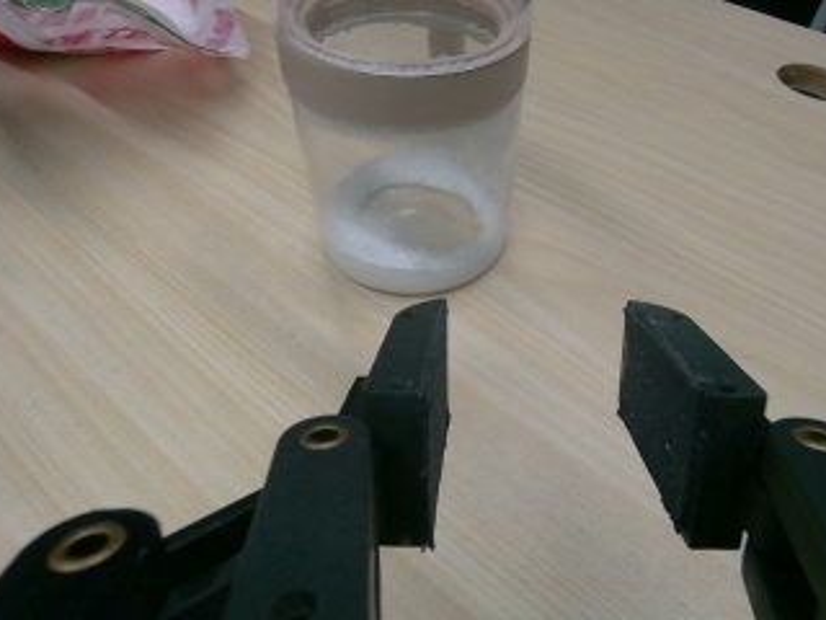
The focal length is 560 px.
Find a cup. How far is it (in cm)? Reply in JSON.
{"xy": [401, 68], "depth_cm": 16.1}
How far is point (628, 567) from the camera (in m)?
0.16
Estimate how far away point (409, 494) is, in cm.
7.4
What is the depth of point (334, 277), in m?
0.23
